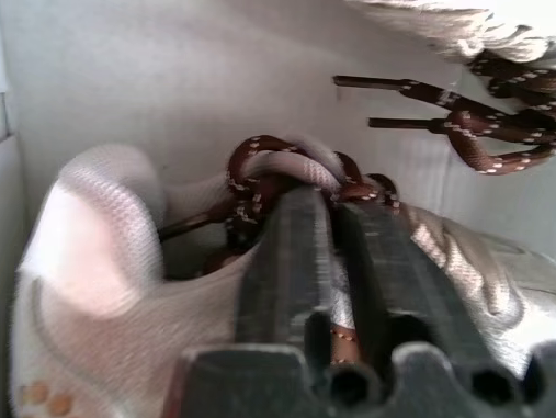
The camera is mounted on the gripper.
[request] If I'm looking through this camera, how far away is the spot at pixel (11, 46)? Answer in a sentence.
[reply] The range from the camera to the spot at pixel (11, 46) is 0.111 meters.
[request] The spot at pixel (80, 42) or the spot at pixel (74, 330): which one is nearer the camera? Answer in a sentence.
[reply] Depth-wise, of the spot at pixel (80, 42) and the spot at pixel (74, 330), the nearer is the spot at pixel (74, 330).
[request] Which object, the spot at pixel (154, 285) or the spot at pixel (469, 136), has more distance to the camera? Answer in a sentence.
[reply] Comparing the spot at pixel (469, 136) and the spot at pixel (154, 285), the more distant object is the spot at pixel (469, 136).
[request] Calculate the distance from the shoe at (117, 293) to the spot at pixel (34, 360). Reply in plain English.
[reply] Straight-line distance, the shoe at (117, 293) to the spot at pixel (34, 360): 0.021 meters.
